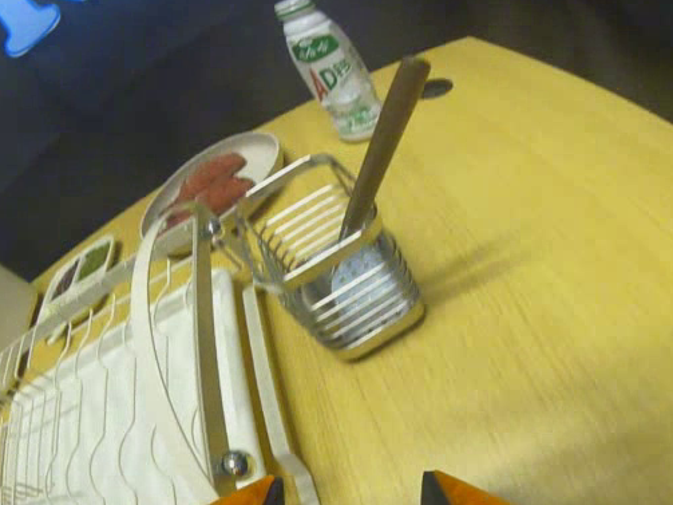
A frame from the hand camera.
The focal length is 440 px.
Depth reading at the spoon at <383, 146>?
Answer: approximately 190 mm
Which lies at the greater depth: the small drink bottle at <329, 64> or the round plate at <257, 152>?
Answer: the round plate
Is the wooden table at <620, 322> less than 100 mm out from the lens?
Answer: no
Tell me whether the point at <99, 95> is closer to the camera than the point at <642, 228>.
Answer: no
